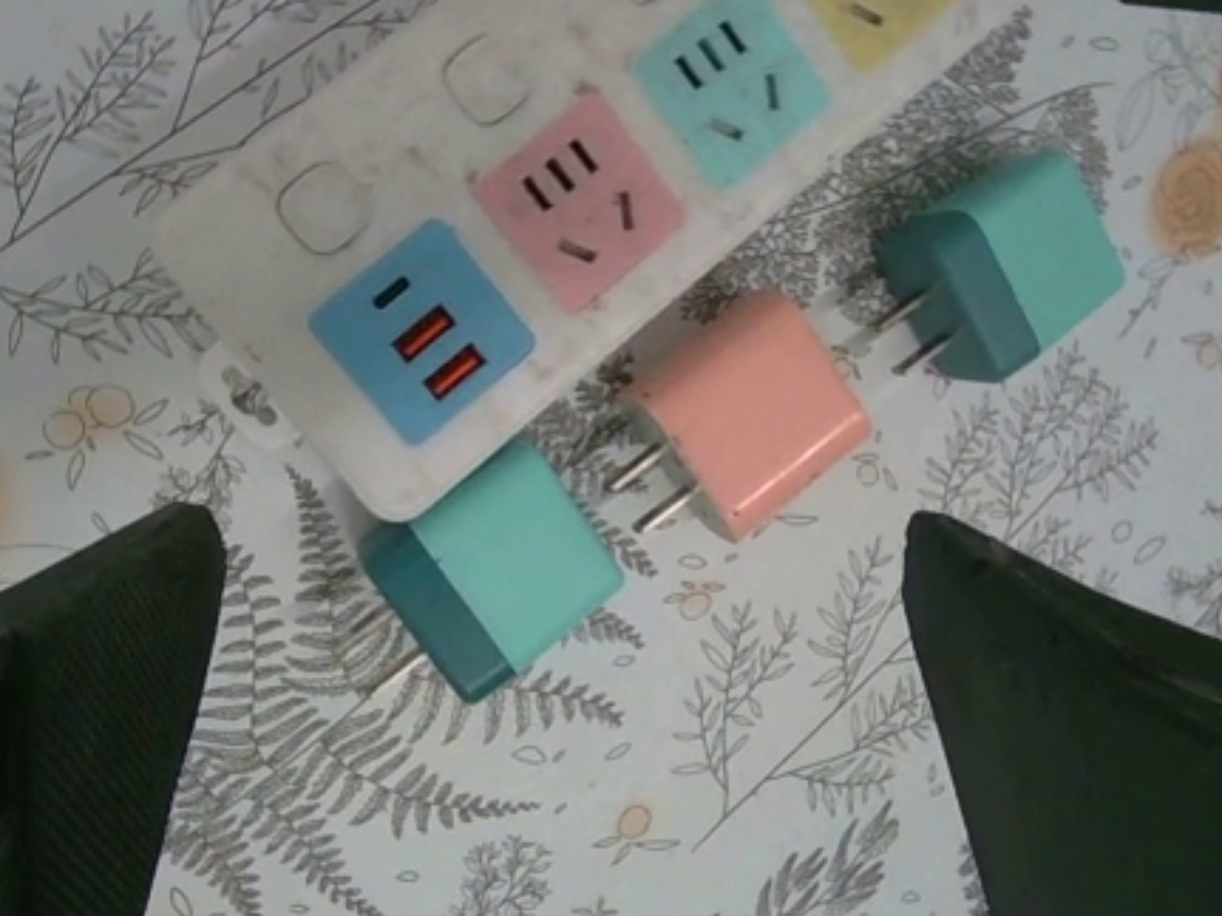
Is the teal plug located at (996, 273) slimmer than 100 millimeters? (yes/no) Yes
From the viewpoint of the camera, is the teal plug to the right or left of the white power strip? Right
